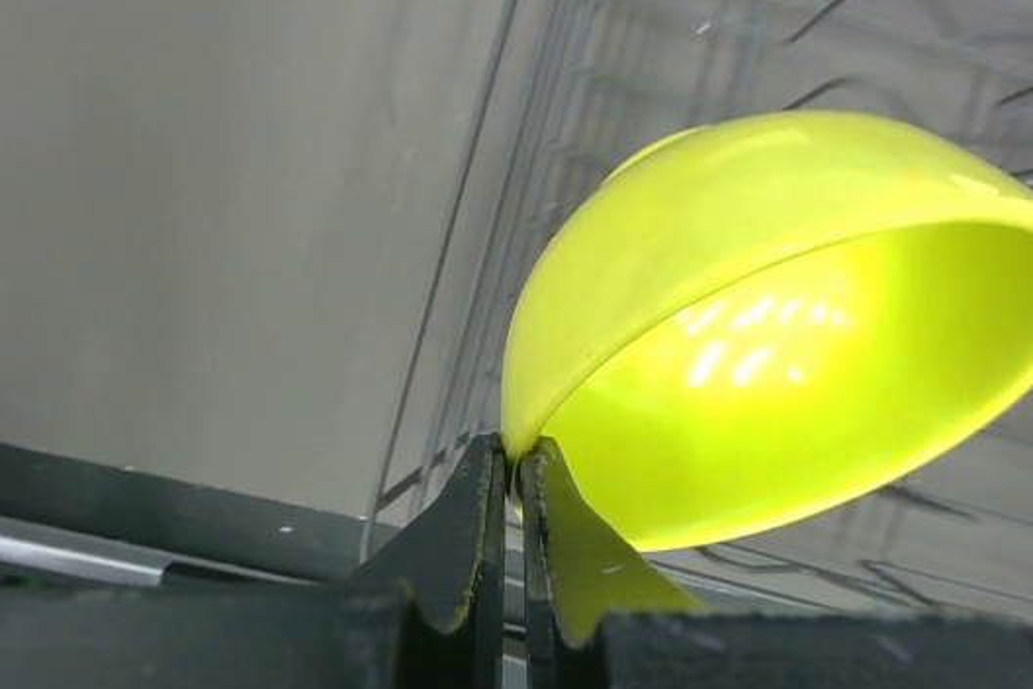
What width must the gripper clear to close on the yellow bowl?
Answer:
approximately 9.1 cm
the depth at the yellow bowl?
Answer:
approximately 18.6 cm
